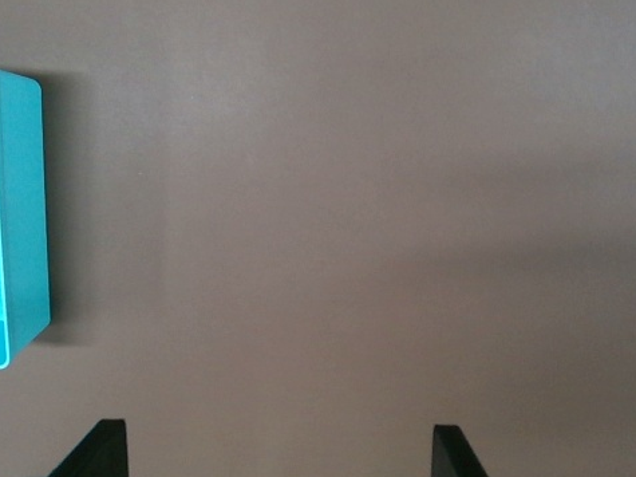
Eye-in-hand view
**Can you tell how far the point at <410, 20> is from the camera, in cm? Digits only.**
55.8

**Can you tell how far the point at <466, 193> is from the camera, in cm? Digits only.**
59.3

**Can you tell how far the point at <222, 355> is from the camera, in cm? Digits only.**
65.0

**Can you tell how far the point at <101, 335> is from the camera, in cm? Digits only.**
65.3

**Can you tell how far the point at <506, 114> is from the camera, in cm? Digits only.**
57.3

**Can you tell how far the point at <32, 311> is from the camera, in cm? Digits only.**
60.5

